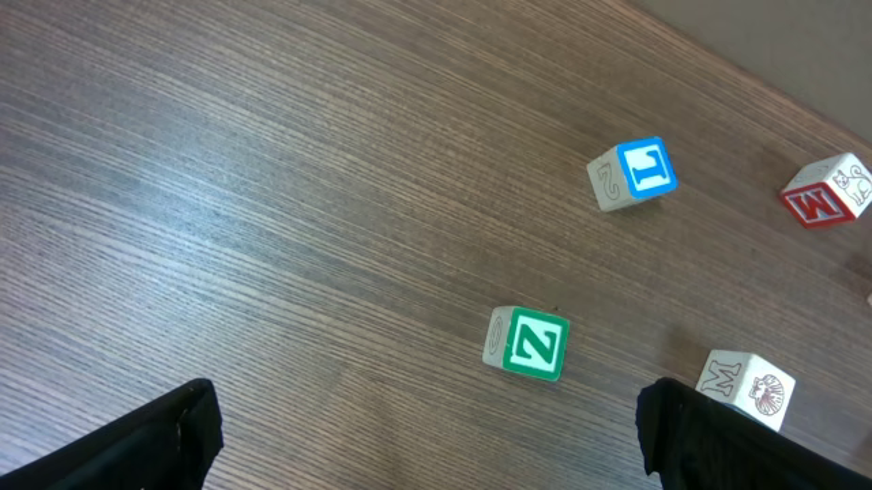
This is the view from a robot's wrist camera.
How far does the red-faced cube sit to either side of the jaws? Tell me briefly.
Something like 236 mm to the right.
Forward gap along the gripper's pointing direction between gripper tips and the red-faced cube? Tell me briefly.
181 mm along the approach axis.
